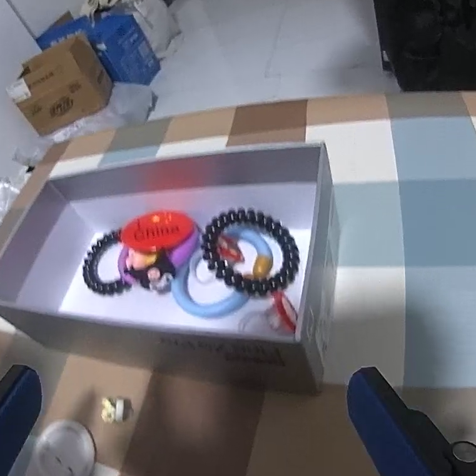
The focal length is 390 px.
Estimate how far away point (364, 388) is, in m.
0.09
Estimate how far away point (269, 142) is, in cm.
27.3
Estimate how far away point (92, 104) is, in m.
1.07
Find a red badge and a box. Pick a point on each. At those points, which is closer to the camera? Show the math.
Red badge: at (152, 232), depth ≈ 21.5 cm
Box: at (62, 86), depth ≈ 101.3 cm
Depths: 21.5 < 101.3
Closer to the camera: red badge
